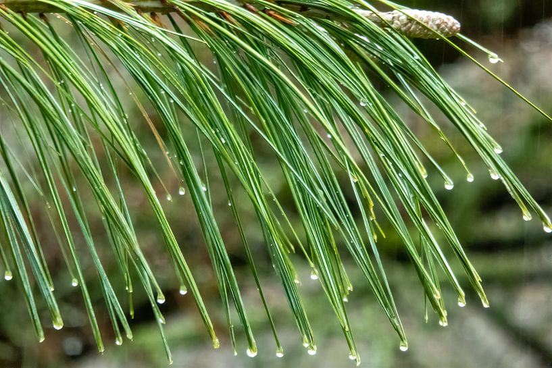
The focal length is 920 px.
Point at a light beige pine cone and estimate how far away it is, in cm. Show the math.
Position in the image: (414, 26)
Endpoints: (357, 10), (459, 28)
Apparent span = sqrt((459 - 357)^2 + (28 - 10)^2) = 104 px
True span ≈ 4.4 cm
Distance = focal length * true span / apparent span = 920 * 4.4 / 104 = 38.9 cm
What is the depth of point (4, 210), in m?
0.338
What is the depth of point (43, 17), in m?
0.375
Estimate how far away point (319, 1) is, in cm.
38.2
